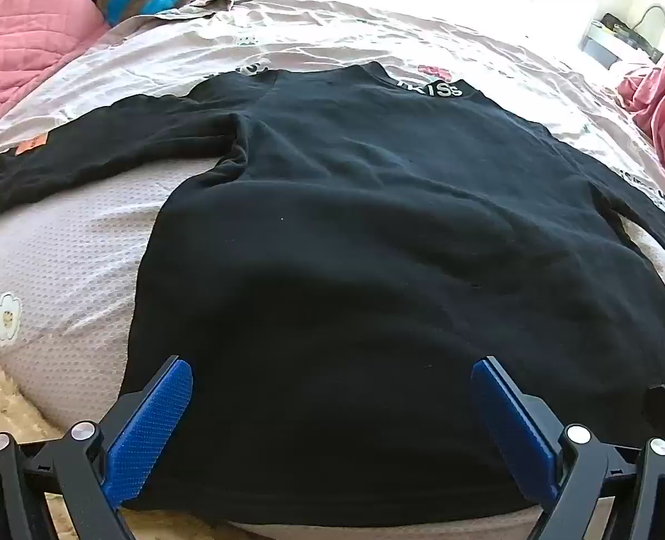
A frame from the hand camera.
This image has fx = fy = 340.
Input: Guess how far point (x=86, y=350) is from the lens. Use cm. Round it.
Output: 15cm.
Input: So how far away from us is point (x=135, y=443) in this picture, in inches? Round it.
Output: 3in.
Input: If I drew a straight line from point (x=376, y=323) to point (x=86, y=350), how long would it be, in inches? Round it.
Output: 6in.
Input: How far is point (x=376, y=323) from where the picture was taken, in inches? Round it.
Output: 7in.
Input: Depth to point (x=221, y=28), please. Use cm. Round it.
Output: 47cm.
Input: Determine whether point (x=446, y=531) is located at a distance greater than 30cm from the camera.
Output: No.
